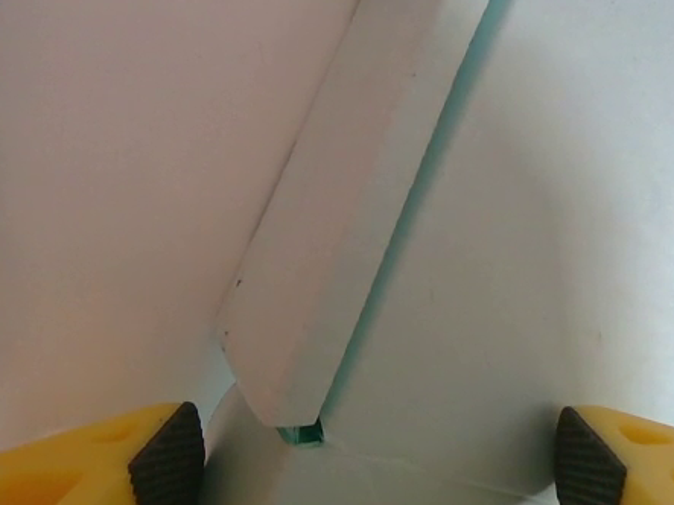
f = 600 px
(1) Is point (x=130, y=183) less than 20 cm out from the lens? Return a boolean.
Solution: True
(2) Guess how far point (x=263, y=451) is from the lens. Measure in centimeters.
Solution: 8.2 cm.
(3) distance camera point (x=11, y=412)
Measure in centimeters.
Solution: 10.0 cm.
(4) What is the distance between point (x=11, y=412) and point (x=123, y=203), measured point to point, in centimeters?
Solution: 3.8 cm.
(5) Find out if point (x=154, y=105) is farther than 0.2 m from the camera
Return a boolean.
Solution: False
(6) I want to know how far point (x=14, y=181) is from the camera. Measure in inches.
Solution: 3.7 in.
